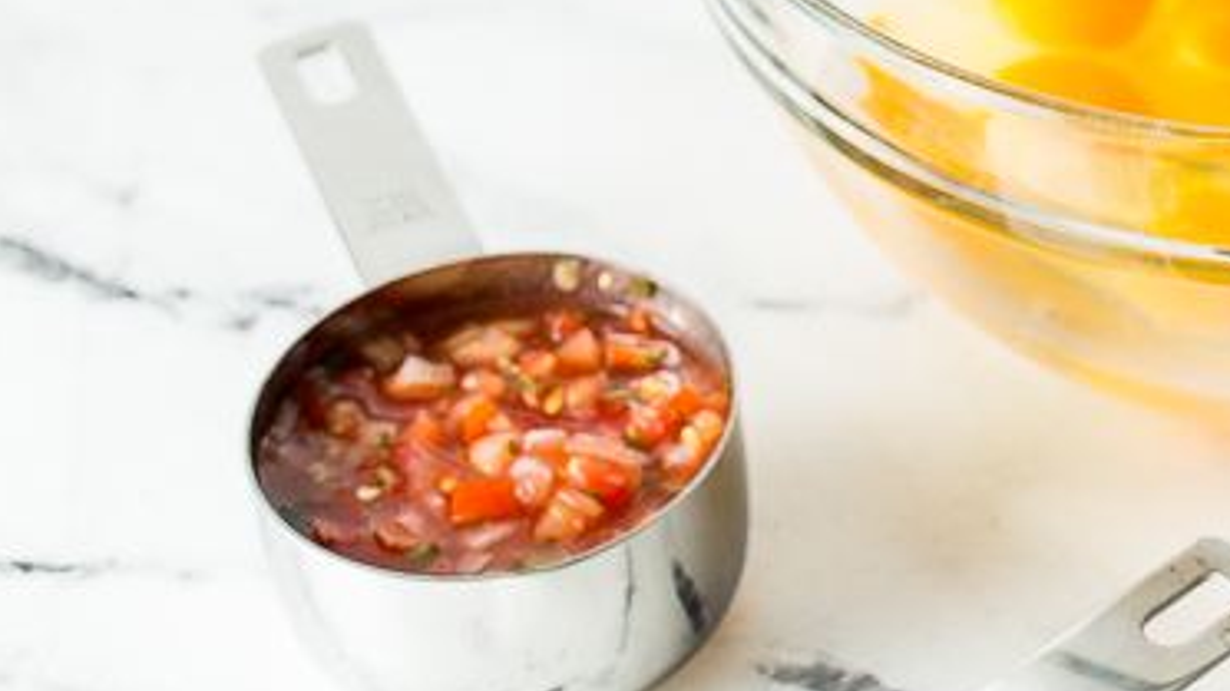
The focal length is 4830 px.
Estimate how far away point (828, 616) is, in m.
0.821
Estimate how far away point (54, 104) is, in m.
0.950
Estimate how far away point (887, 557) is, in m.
0.834
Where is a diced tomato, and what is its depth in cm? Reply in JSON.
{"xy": [497, 438], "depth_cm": 80.1}
